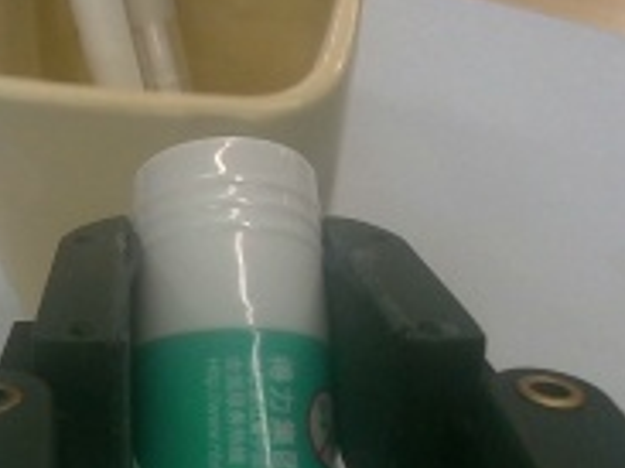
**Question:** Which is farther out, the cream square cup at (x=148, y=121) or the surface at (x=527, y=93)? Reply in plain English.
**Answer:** The surface at (x=527, y=93) is more distant.

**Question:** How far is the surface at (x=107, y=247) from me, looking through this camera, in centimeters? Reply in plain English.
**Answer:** 9.3 cm, roughly.

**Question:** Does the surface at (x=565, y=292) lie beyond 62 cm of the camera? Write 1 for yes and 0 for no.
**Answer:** 0

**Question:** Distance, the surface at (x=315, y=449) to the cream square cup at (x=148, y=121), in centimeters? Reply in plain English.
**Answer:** ~6.6 cm

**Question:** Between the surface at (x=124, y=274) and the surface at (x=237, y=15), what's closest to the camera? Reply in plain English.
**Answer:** The surface at (x=124, y=274) is nearer the lens.

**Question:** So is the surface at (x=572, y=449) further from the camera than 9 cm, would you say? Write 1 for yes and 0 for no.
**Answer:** 0

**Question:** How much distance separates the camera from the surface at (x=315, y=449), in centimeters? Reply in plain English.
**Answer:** Somewhere near 8.7 cm.

